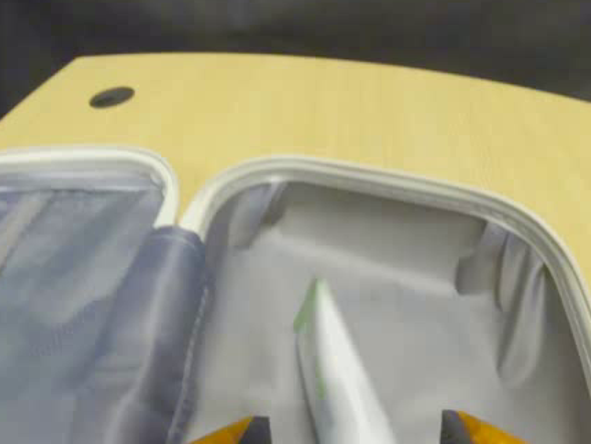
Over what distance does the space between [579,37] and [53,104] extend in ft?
2.992

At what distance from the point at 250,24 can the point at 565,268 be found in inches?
30.38

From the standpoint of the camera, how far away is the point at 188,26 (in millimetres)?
811

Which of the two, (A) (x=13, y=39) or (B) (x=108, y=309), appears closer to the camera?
(B) (x=108, y=309)

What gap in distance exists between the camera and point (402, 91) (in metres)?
0.584

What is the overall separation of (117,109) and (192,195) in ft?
0.777

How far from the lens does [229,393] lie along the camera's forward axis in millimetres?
228

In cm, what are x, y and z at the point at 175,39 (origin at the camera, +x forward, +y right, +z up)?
(83.5, -26.3, 43.3)

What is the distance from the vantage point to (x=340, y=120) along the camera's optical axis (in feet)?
1.676

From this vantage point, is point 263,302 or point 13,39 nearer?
point 263,302

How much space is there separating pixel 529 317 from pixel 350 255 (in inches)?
5.39

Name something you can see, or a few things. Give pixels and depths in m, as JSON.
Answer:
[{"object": "small white suitcase", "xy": [579, 317], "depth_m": 0.214}, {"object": "wooden table", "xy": [441, 124], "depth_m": 0.515}]

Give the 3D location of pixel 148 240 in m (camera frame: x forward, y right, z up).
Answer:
(0.249, -0.087, -0.011)

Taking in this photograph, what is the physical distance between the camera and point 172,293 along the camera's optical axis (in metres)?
0.219

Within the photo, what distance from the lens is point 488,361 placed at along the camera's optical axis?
26.2 centimetres

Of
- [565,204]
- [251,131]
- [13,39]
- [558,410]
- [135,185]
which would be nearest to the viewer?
[558,410]

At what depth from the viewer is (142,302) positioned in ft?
0.697

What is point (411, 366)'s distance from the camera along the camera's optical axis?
0.855 ft
